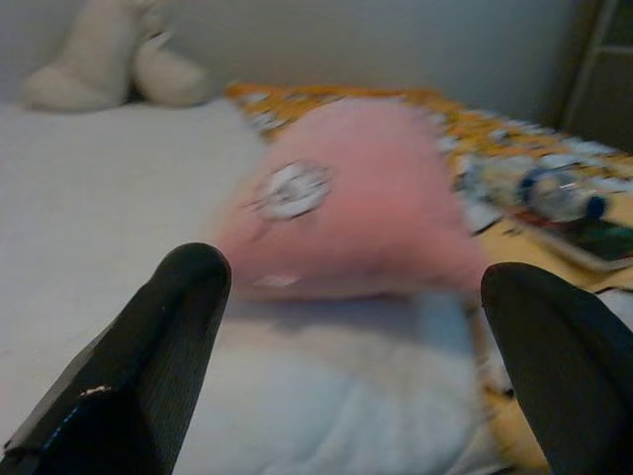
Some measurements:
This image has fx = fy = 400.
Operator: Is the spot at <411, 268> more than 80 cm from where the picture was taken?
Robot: No.
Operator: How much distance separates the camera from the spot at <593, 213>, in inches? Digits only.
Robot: 19.4
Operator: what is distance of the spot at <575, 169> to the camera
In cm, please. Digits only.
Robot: 81.0
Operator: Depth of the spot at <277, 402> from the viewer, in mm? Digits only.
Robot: 325
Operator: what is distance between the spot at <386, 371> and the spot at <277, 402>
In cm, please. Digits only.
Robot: 10.0
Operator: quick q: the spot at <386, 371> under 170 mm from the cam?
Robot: No.
